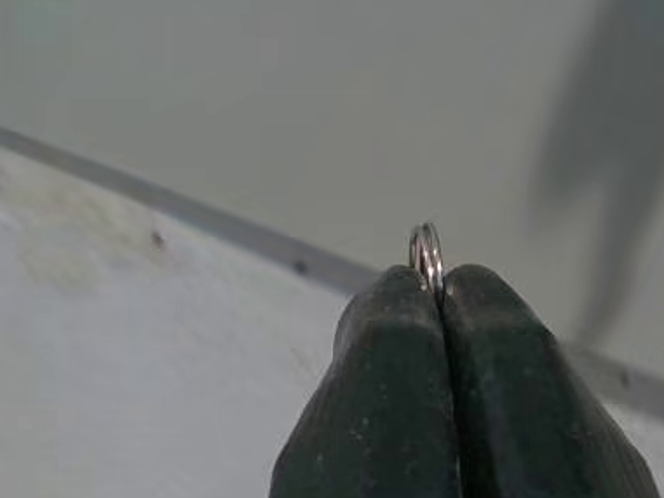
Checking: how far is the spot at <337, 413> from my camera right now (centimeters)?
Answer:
Approximately 6.5 cm.
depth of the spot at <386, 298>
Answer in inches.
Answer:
Roughly 3.4 in.
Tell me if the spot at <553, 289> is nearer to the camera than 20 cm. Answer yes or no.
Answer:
yes
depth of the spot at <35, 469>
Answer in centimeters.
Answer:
It's 27.9 cm away.
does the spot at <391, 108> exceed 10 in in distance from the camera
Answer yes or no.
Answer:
no
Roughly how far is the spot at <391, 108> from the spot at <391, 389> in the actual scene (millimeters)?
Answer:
Somewhere around 85 mm.
